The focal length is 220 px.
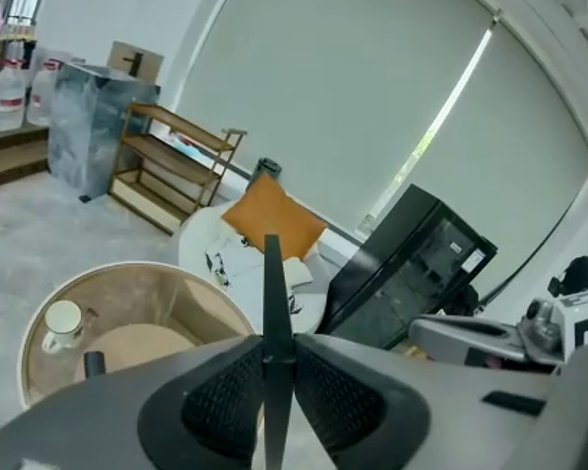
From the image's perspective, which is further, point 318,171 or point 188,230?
point 318,171

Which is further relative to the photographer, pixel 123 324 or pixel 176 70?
pixel 176 70

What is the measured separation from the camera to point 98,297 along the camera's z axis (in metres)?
0.461

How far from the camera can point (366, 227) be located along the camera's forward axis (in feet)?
5.357

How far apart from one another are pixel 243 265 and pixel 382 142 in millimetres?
1179

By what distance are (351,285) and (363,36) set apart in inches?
58.89

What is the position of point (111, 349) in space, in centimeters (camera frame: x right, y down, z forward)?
(-55.5, 36.4, 50.1)

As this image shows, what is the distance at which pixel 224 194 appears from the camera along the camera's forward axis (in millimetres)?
1415

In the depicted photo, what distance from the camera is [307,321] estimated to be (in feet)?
3.431

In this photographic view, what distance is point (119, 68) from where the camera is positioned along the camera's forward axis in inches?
38.11

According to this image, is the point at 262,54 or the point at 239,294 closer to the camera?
the point at 239,294

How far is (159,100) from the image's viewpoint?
1166 millimetres

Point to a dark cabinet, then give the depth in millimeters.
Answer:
(408, 266), 856 millimeters

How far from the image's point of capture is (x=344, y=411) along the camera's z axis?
7.0cm

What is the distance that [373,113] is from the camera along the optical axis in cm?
127.0

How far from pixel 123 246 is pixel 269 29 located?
161.5 cm

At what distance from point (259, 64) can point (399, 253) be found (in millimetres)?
1404

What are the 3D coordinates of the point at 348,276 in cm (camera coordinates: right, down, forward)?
(30.0, 22.8, 116.9)
